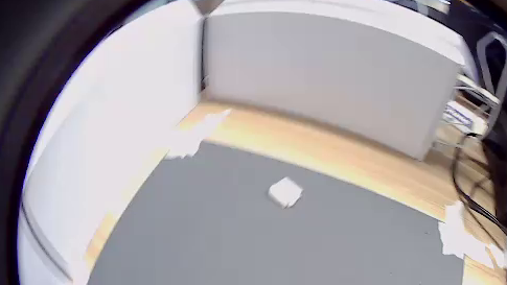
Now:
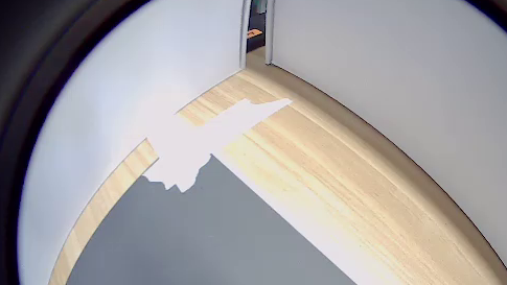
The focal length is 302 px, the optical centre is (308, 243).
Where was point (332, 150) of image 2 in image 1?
[260, 122]
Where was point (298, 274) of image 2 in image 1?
[260, 165]
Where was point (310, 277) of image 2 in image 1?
[267, 164]
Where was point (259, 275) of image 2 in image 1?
[243, 170]
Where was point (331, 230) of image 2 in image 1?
[270, 147]
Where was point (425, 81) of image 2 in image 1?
[293, 72]
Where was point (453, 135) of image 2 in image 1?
[313, 90]
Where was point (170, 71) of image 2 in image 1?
[170, 102]
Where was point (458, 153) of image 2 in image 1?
[320, 97]
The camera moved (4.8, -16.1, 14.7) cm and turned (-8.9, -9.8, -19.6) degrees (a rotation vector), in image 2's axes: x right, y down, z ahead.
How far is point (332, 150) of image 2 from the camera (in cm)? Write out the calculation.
Match in image 1: (260, 122)
Lens distortion: too large to triangulate
Depth ≈ 19.7 cm
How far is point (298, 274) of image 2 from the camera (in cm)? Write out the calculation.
Match in image 1: (260, 165)
Lens distortion: small
Without the rotation = (260, 165) rotated by (8.9, 9.8, 19.6) degrees = (349, 110)
Shift in y = 110 - 274 = -164 px
Pixels from centre = 110 - 243 = -133 px
Depth = (focal length · move down - pixels from centre · move ahead) / shift = (302 · (-16.1) - (-133) · 14.7) / (-164) = (-4862.2 - (-1955.1)) / (-164) = -2907.1 / (-164) = 17.7 cm
